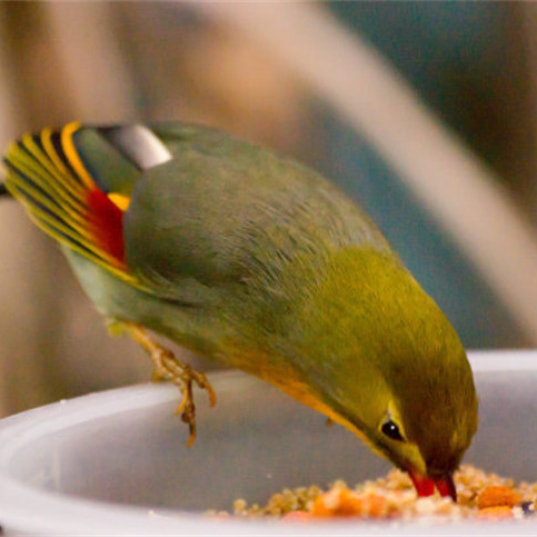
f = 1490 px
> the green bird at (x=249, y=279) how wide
5.4 centimeters
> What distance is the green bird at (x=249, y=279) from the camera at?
28.8 centimeters
